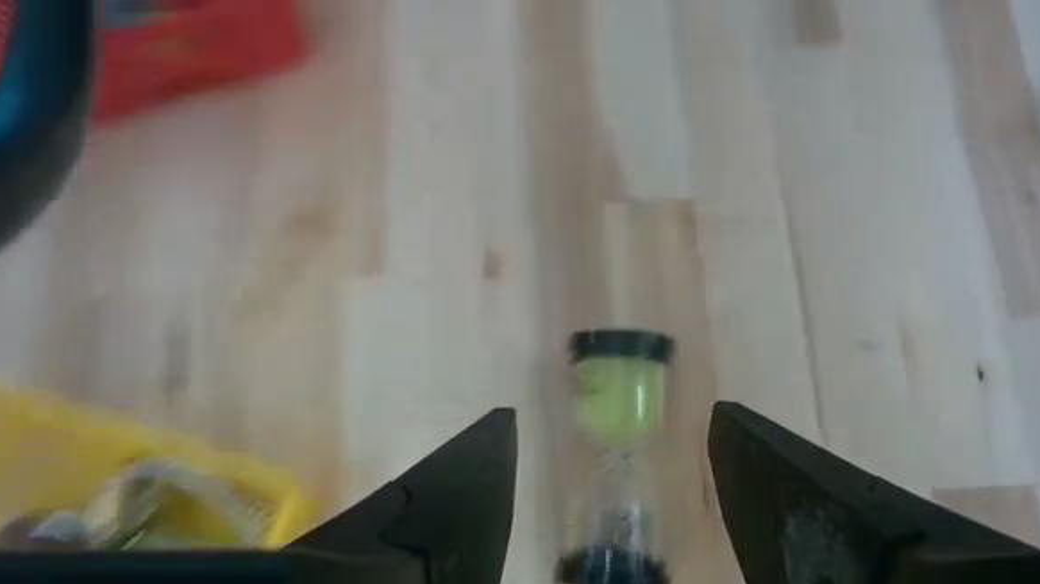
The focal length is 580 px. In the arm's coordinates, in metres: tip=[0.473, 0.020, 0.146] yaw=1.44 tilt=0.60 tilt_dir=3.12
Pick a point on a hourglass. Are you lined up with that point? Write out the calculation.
Hourglass: pixel (619, 454)
Going straight down, the gripper lands at: (618, 454)
Error right in the picture ≈ 0.000 m
Error up in the picture ≈ 0.000 m
Picture right, in the arm's axes = (cos(yaw), sin(yaw)) = (cos(1.44), sin(1.44)) = (0.130, 0.991)
Picture up, in the arm's axes = (-sin(yaw), cos(yaw)) = (-0.991, 0.130)
Move = error right * picture right + error up * picture up = 0.000 * (0.130, 0.991) + 0.000 * (-0.991, 0.130) = (0.000, 0.000) m
New position = tip + move = (0.473, 0.020) + (0.000, 0.000) = (0.473, 0.020) m
Distance to move = sqrt(0.000^2 + 0.000^2) = 0.000 m
Lined up (within 0.02 m)? 0.000 < 0.02, so yes
